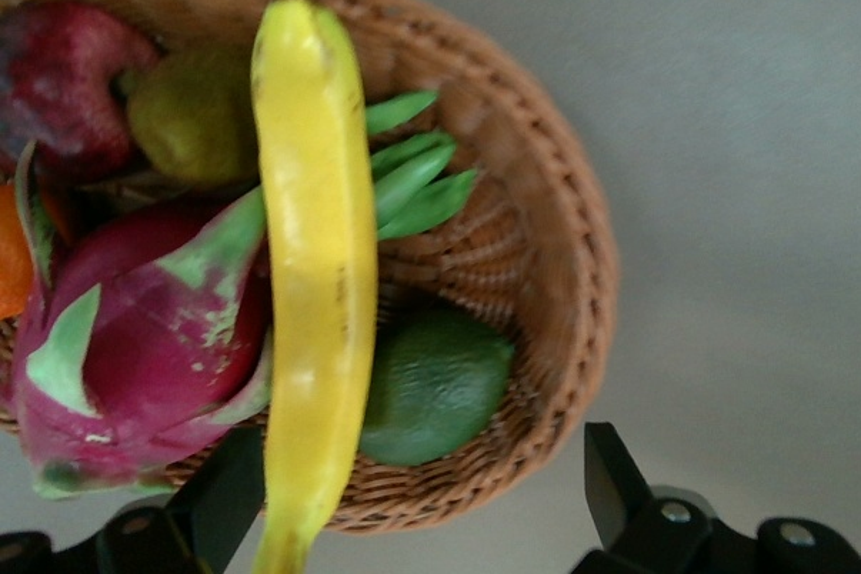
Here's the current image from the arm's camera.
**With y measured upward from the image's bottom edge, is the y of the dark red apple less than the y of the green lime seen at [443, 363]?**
no

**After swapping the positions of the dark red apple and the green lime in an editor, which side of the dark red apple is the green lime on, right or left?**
left

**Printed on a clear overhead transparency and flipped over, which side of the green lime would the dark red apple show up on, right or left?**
right

